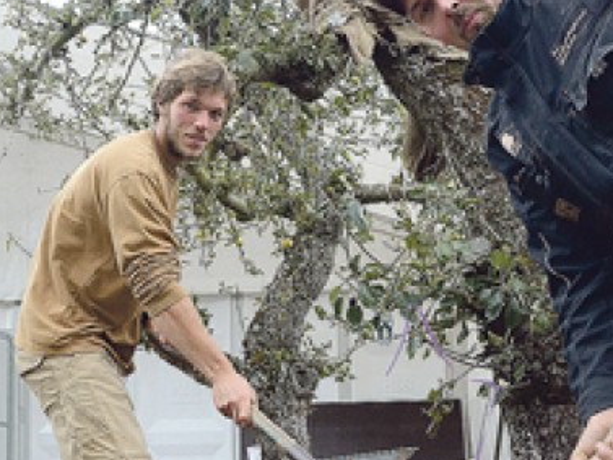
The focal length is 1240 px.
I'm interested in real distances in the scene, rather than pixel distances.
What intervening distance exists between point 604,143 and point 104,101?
3.18 m

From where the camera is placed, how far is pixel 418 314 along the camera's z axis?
3.68m

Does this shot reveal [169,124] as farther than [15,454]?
No

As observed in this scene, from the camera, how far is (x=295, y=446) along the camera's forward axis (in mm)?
2768

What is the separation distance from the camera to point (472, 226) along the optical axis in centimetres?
377

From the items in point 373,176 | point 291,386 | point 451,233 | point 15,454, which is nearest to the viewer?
point 451,233

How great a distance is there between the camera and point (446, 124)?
4036mm

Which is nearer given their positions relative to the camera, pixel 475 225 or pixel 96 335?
pixel 96 335

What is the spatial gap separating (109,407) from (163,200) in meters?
0.51

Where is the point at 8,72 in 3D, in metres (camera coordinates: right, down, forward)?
(-1.24, -0.66, 5.28)

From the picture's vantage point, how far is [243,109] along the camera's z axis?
5.25 m

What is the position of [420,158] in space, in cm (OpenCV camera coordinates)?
(39, -25, 426)

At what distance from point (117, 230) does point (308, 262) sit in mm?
3685

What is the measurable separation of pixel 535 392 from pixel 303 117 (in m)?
1.62

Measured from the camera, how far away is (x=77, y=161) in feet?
49.8

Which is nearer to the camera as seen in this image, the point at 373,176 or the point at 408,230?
the point at 408,230

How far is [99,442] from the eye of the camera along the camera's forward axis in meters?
2.94

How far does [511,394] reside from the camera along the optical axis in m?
3.84

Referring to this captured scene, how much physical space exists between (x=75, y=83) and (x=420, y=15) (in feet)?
9.95

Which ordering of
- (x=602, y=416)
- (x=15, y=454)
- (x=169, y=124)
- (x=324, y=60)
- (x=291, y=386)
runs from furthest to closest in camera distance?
1. (x=15, y=454)
2. (x=291, y=386)
3. (x=324, y=60)
4. (x=169, y=124)
5. (x=602, y=416)

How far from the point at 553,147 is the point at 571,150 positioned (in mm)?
42

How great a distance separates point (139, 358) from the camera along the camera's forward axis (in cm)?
1355

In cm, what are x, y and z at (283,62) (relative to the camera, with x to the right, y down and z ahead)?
(-8, -59, 439)
